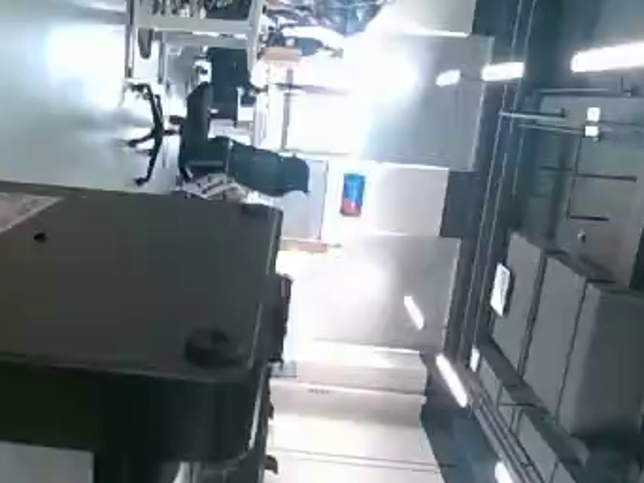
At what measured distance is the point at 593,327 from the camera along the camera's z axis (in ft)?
16.01

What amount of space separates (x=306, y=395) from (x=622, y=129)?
3611 millimetres

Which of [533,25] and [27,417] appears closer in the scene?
[27,417]

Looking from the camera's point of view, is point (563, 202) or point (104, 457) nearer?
point (104, 457)

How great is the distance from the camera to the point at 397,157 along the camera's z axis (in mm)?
7129

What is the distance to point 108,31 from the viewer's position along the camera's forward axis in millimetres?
3641

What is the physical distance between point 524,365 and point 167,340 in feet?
20.95

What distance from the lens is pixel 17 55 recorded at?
8.106ft

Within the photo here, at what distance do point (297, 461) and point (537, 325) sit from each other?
2416 mm

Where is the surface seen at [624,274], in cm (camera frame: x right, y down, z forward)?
(198.9, 23.5, 507.6)

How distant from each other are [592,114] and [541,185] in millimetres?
1078

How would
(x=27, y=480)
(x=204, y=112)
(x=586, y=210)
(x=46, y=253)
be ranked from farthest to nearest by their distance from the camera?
1. (x=586, y=210)
2. (x=204, y=112)
3. (x=46, y=253)
4. (x=27, y=480)

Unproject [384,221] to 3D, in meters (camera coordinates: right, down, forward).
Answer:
(0.578, -0.175, 7.192)

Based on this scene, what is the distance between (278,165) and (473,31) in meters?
3.43

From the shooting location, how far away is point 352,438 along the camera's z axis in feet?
22.82

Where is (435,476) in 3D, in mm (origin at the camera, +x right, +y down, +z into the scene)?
(1035, 2160, 6643)

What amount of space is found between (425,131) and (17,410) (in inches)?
280.24

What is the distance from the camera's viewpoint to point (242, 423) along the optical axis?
159 millimetres

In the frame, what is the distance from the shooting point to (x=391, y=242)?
7.19 m

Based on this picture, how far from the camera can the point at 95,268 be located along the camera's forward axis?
0.709 feet

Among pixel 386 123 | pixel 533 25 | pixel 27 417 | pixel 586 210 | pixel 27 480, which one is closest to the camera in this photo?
pixel 27 417

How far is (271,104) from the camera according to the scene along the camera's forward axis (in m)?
6.99

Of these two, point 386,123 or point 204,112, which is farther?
point 386,123
